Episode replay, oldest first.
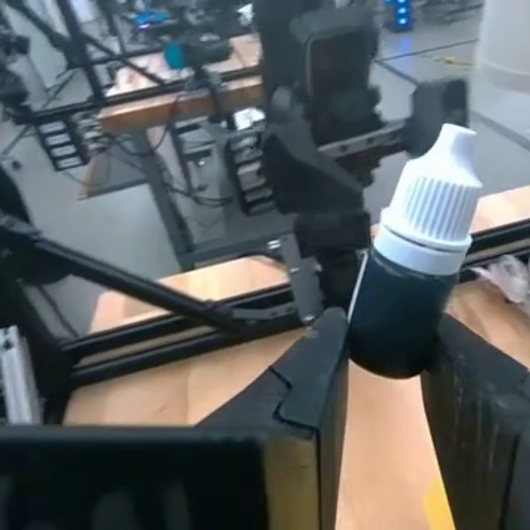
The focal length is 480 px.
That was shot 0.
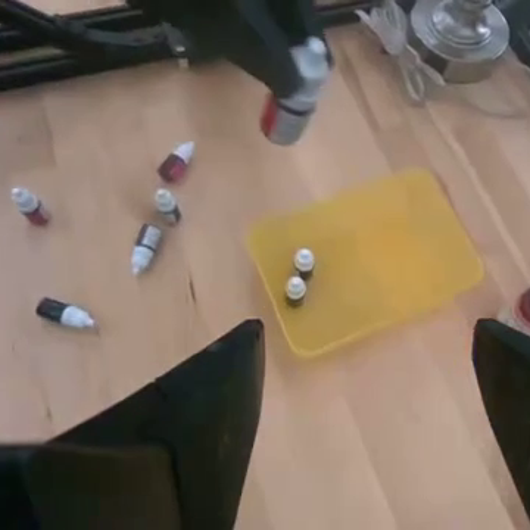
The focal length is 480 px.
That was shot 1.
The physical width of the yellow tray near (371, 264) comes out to 152 mm.
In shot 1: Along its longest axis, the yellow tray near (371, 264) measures 218 mm.
